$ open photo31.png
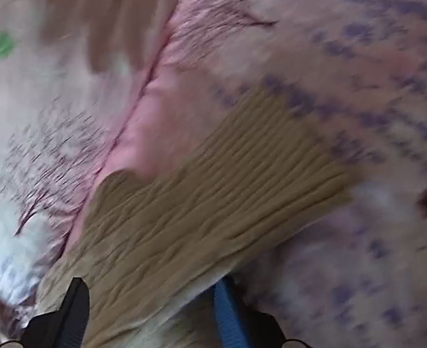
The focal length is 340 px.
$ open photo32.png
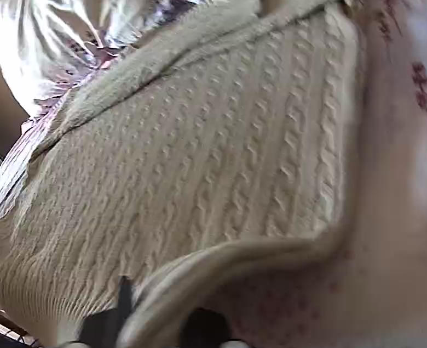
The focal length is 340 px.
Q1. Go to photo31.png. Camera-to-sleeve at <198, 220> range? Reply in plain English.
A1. 137 mm, roughly.

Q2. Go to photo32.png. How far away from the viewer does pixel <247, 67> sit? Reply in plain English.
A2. It's about 264 mm away.

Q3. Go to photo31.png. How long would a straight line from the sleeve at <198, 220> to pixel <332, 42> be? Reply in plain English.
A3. About 100 mm apart.

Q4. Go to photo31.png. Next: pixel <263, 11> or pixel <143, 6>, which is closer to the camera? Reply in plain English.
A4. Pixel <263, 11> is closer.

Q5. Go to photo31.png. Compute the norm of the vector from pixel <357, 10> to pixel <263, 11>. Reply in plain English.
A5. roughly 68 mm

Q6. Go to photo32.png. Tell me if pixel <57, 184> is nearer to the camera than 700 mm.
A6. Yes.

